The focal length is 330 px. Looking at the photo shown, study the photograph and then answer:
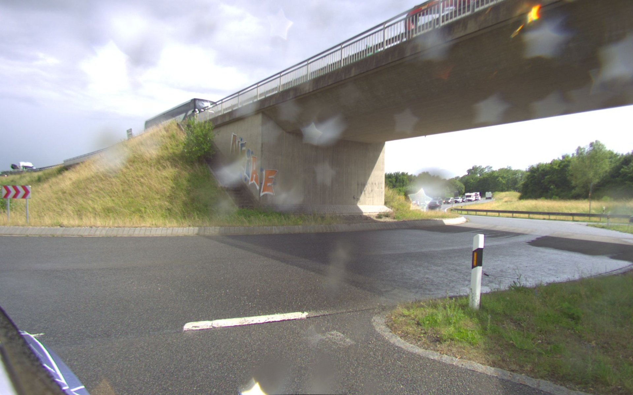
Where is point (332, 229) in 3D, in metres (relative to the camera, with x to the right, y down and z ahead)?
(0.86, 1.29, 13.30)

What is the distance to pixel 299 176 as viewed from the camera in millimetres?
20226

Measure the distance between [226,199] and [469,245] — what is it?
11864 millimetres

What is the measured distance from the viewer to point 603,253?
971 centimetres

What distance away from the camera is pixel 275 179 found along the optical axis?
749 inches

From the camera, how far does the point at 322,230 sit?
13034 millimetres

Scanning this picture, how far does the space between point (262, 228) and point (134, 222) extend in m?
4.81

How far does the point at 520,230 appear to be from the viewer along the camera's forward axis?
52.6 feet

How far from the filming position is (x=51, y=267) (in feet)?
21.3

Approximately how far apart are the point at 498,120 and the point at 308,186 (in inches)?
435

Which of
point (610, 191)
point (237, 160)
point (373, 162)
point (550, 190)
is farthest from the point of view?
point (550, 190)

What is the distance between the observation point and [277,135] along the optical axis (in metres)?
19.1

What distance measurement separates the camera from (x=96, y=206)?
15.5m

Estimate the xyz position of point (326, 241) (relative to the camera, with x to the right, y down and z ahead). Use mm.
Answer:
(479, 1393, 10397)

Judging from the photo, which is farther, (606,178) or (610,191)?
(606,178)

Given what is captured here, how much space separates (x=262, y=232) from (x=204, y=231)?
6.68ft

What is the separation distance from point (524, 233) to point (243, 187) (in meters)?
14.3

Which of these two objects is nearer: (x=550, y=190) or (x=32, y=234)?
(x=32, y=234)

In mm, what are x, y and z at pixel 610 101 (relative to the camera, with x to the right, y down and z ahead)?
(12371, -3824, 13611)

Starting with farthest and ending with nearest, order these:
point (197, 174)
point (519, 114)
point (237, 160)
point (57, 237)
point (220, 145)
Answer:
point (220, 145) > point (237, 160) > point (197, 174) > point (519, 114) > point (57, 237)

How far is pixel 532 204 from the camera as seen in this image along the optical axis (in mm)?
49074

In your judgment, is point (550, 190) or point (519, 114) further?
point (550, 190)

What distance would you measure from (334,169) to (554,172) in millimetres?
77322
